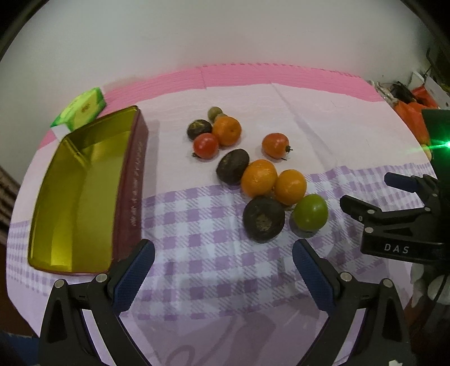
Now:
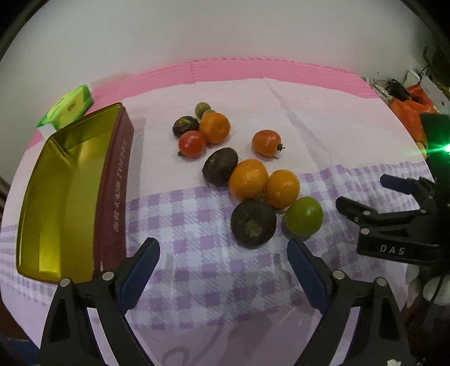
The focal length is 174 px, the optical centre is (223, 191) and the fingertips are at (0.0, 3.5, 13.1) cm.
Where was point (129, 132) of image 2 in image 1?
[145, 134]
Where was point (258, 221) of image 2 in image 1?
[268, 216]
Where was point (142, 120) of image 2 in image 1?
[156, 123]
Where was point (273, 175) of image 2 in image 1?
[282, 175]
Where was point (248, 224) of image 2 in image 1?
[259, 218]
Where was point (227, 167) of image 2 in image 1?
[239, 166]
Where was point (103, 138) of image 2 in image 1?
[117, 140]
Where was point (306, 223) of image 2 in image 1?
[313, 220]
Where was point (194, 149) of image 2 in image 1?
[208, 150]
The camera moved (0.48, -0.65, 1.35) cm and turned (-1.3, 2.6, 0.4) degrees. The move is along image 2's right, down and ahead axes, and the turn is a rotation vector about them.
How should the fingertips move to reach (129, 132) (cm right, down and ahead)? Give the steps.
Match in image 1: (145, 134)
Lens distortion: too large to triangulate
Depth: about 22.1 cm
Right of the camera: about -14.0 cm
Down from the camera: about -8.7 cm
From the fingertips = (right, down, depth) - fingertips = (-14.0, -8.7, 22.1) - (0.0, 3.5, 13.1) = (-14.0, -12.2, 9.0) cm
Between the fingers? no
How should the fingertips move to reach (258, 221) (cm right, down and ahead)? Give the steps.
Match in image 1: (268, 216)
Lens distortion: small
With the camera's turn undone = (268, 216) rotated by (1.3, -2.6, -0.4) degrees = (260, 211)
Disparity in y = 211 - 221 = -10 px
Pixels from centre = 211 - 191 = 20 px
Depth = (focal length * move down - pixels from centre * move ahead) / disparity = (174 * (-0.65) - 20 * 1.35) / (-10) = (-113.1 - 27) / (-10) = -140.1 / (-10) = 14.0 cm
Right of the camera = (x - centre x) * depth / focal length = (258 - 223) * 14.0 / 174 = 2.8 cm
Down from the camera = (y - centre y) * depth / focal length = (221 - 191) * 14.0 / 174 = 2.4 cm
From the fingertips = (right, down, depth) - fingertips = (2.8, 2.4, 14.0) - (0.0, 3.5, 13.1) = (2.8, -1.1, 0.9) cm
Between the fingers? maybe
